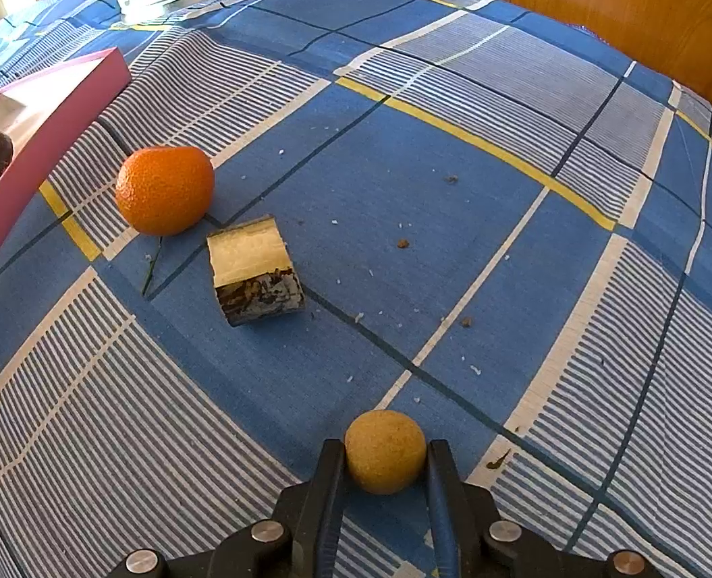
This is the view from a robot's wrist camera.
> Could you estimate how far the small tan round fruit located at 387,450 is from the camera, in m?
0.103
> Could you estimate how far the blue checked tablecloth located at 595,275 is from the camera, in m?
0.148
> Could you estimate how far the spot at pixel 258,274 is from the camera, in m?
0.121
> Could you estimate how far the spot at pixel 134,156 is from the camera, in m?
0.144
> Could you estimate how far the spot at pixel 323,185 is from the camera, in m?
0.176
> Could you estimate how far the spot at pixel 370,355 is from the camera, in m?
0.136
